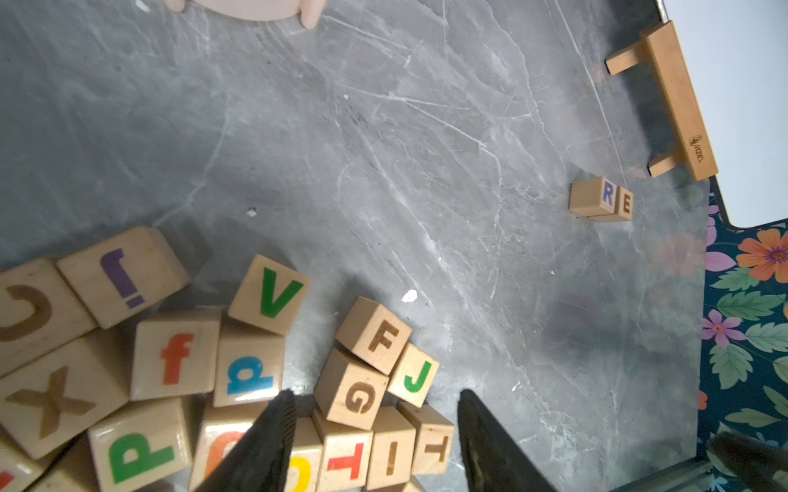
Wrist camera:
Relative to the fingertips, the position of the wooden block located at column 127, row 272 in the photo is higher.
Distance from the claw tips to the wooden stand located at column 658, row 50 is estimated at 44 centimetres.
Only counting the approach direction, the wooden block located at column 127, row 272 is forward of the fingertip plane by 3 centimetres.
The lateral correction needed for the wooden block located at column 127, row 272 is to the left.
